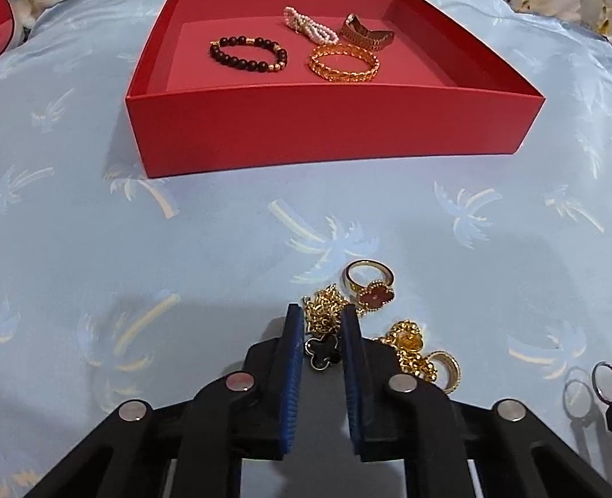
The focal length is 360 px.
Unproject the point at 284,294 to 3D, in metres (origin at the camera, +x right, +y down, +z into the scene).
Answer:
(-0.009, 0.018, 0.140)

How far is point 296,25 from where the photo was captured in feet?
0.937

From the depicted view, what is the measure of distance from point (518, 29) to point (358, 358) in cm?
48.8

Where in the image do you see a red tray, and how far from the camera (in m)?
[333, 131], 0.170 m

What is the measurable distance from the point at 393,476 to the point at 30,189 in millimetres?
225

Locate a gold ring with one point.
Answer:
(451, 368)

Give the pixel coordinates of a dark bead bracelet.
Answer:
[249,54]

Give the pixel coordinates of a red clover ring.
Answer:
[370, 286]

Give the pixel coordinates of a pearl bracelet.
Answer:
[311,22]

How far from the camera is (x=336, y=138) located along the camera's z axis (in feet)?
0.572

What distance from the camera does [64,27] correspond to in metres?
0.268

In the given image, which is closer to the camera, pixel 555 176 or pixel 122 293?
pixel 122 293

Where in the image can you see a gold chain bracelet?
(344,63)

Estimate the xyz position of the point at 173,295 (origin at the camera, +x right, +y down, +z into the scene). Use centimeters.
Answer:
(-5.3, 1.9, 13.4)

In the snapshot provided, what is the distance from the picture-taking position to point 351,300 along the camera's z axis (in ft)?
0.460

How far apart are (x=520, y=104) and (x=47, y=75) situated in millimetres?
386

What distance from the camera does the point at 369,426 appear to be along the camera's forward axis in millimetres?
70

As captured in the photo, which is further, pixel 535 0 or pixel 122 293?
pixel 535 0

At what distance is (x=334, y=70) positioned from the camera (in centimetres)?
23.6

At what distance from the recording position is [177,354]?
12.1 cm

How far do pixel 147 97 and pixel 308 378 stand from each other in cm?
13.0

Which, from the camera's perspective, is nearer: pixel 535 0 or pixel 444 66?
pixel 444 66

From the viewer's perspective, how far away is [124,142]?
186 mm
